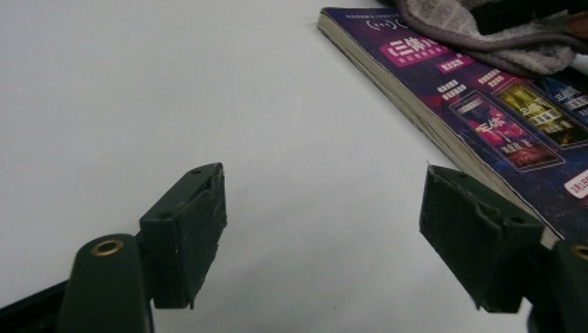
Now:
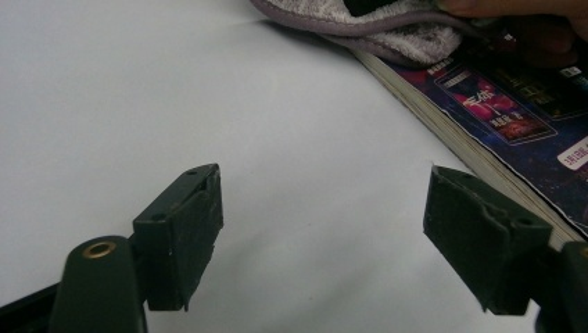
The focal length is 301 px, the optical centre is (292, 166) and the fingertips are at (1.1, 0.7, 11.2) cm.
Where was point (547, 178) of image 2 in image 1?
[553, 205]
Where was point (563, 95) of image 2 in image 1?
[571, 124]
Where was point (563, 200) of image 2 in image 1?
[567, 228]
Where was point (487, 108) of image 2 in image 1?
[498, 135]
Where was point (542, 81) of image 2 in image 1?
[551, 111]
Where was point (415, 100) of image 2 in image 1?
[431, 124]
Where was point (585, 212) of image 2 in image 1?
out of view
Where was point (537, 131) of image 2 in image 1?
[545, 158]
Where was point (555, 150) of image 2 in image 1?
[562, 178]
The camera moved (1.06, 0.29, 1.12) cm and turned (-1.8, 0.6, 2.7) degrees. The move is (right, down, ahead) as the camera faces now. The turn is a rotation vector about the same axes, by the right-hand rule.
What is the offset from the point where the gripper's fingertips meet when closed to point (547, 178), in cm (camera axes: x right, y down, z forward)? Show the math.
Match in image 1: (553, 205)
Lens distortion: small
With the camera's turn undone = (553, 205) rotated by (1.8, -0.6, -2.7) degrees = (548, 183)
Parallax in y = 183 − 178 = 5 px, too small to triangulate
Depth ≈ 14.4 cm
Right of the camera = (x − centre x) × depth / focal length = (547 − 292) × 14.4 / 301 = 12.2 cm
Down from the camera = (y − centre y) × depth / focal length = (178 − 166) × 14.4 / 301 = 0.6 cm
Offset = (right, down, depth) − fingertips = (12.2, 0.6, 14.4) − (1.1, 0.7, 11.2) = (11.1, -0.1, 3.2) cm
Between the fingers? no
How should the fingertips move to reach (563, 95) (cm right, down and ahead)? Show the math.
Match in image 1: (571, 124)
Lens distortion: small
With the camera's turn undone = (571, 124) rotated by (1.8, -0.6, -2.7) degrees = (564, 102)
Parallax in y = 102 − 95 = 7 px, too small to triangulate
Depth ≈ 18.9 cm
Right of the camera ≈ 17.2 cm
Down from the camera ≈ -4.5 cm
Offset = (right, down, depth) − fingertips = (17.2, -4.5, 18.9) − (1.1, 0.7, 11.2) = (16.1, -5.2, 7.7) cm
Between the fingers? no
